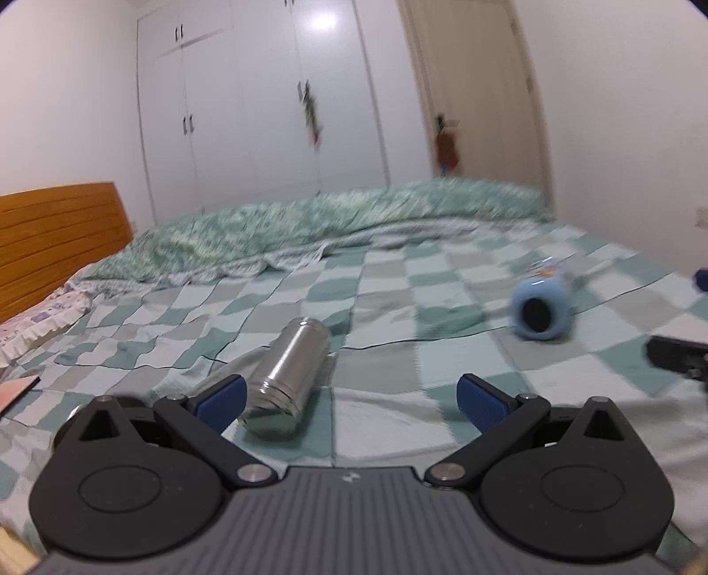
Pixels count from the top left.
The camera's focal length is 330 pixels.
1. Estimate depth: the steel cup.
30.0cm.
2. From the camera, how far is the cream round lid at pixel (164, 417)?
I can't find the cream round lid in this picture.
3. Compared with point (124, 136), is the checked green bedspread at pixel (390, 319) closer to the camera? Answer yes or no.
Yes.
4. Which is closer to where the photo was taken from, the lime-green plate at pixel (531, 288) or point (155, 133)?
I can't see the lime-green plate here.
